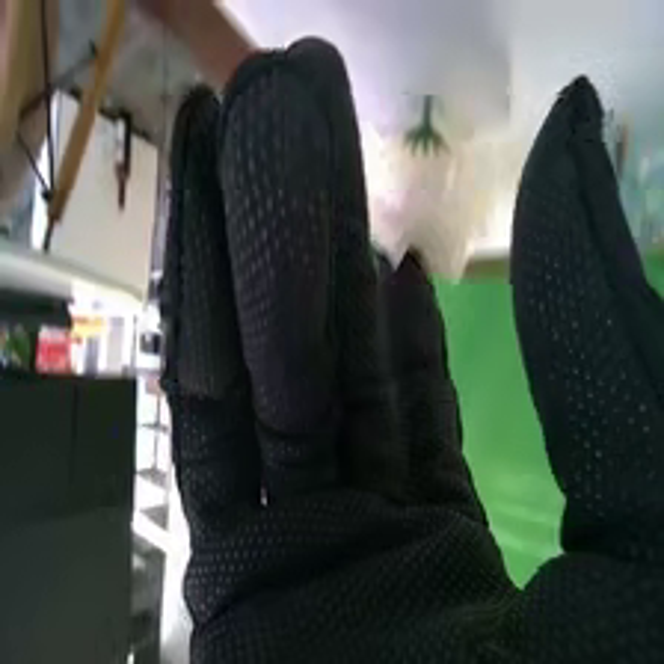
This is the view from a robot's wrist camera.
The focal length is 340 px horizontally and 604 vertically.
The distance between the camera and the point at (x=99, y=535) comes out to 651 mm.
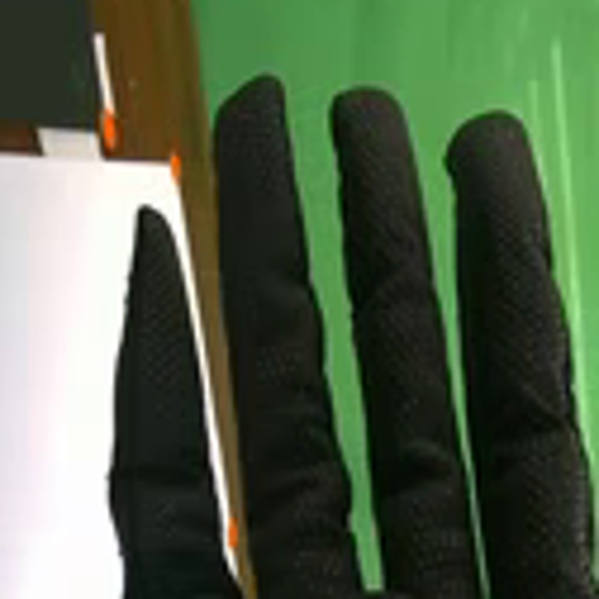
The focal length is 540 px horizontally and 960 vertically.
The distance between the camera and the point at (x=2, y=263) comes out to 250 mm.
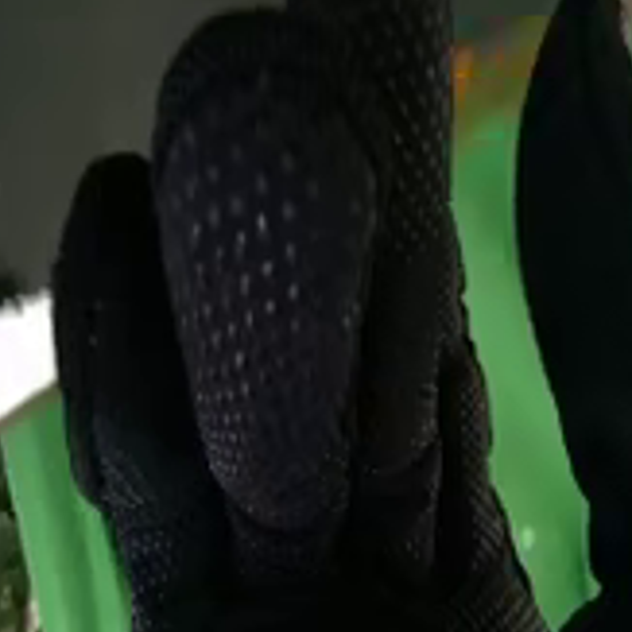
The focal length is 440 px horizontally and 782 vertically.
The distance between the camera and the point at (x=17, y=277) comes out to 236 mm.
